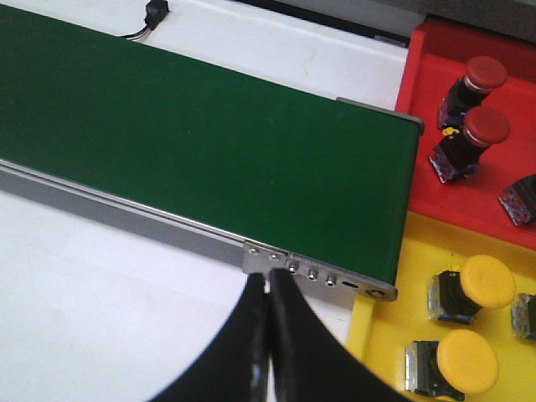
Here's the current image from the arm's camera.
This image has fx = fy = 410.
Give the along-axis distance from the fingertip plane to the red button located at (487, 71). In centimetres, please. Return JSON.
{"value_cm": 29.6}
Give the along-axis distance from the fingertip plane to the yellow button located at (467, 363). In centimetres, please. Return JSON.
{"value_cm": 10.8}
Give the along-axis distance from the fingertip plane to the yellow tray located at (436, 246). In centimetres, please. Return JSON.
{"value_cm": 23.6}
My fingers vs the yellow tray: how far apart, left to right, in centimetres? Return JSON. Use signs: + is left.
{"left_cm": -15.0}
How far is the red button located at (487, 71) displaced sideways from the gripper fingers, in centimetres? Return JSON. Use signs: + is left.
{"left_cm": -19.6}
Say the move that gets the fingers lined up with the yellow button located at (467, 363). In centimetres, please. Return JSON. Count left and down as positive.
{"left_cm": -12.2, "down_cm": 12.0}
